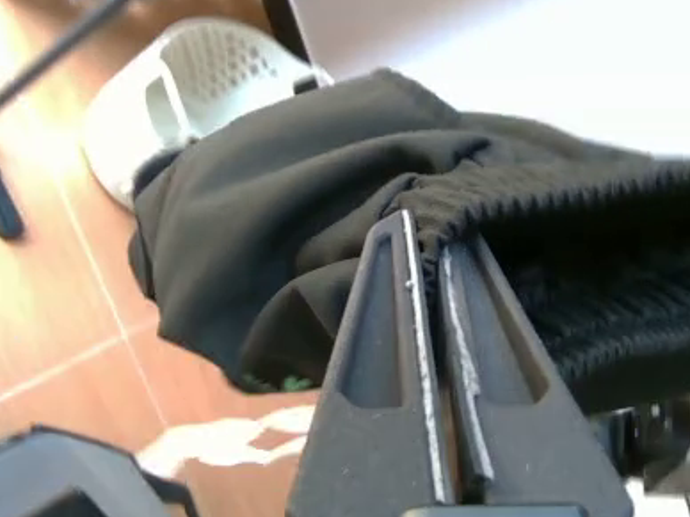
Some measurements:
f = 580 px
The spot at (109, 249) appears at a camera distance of 121.7 cm.
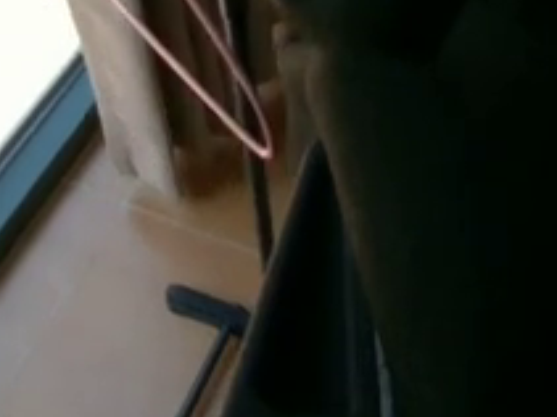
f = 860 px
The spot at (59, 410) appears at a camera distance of 134.3 cm.
